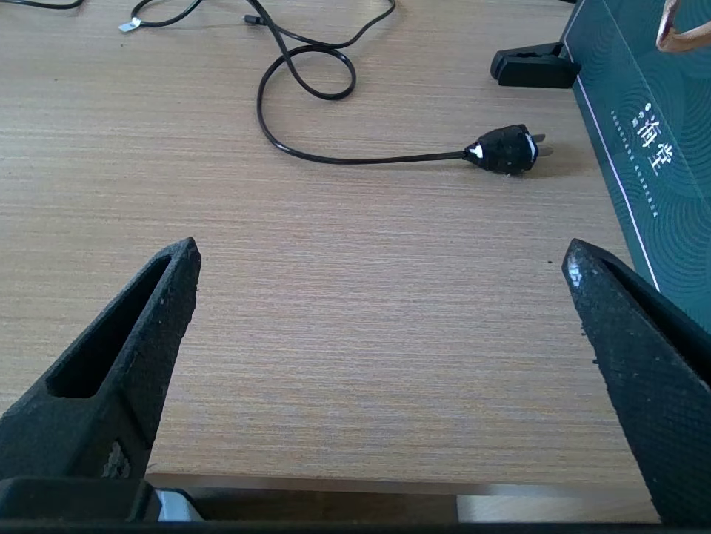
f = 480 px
the green box seen at (705, 148) depth value	273 mm.
the point at (212, 222) depth value	317 mm.
the point at (488, 150) depth value	344 mm.
the point at (164, 163) depth value	339 mm.
